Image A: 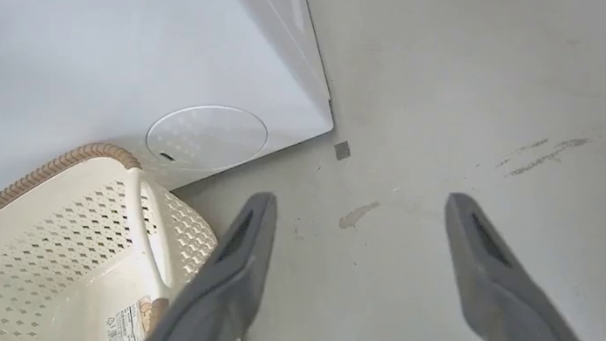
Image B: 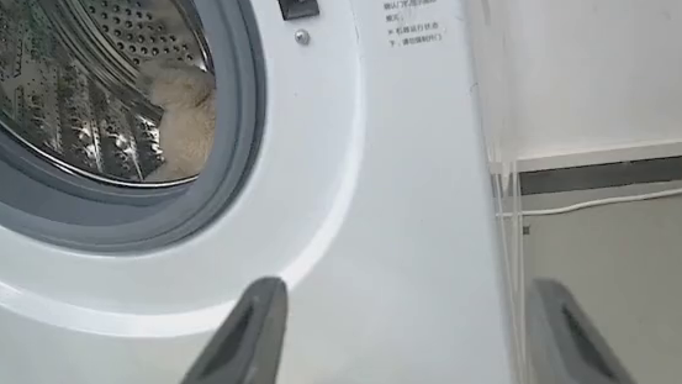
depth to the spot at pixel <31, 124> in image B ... 0.596 m.
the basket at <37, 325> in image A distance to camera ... 0.515 m.
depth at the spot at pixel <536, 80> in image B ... 0.870 m.
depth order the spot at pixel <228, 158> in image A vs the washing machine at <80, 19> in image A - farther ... The spot at pixel <228, 158> in image A.
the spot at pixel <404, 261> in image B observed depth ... 0.423 m.
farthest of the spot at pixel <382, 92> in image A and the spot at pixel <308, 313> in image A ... The spot at pixel <382, 92> in image A.
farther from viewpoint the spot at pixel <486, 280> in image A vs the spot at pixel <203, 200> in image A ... The spot at pixel <203, 200> in image A.
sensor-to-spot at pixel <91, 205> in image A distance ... 0.449 m.
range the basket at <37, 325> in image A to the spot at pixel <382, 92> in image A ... 0.481 m.
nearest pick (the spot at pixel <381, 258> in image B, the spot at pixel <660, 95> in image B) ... The spot at pixel <381, 258> in image B.
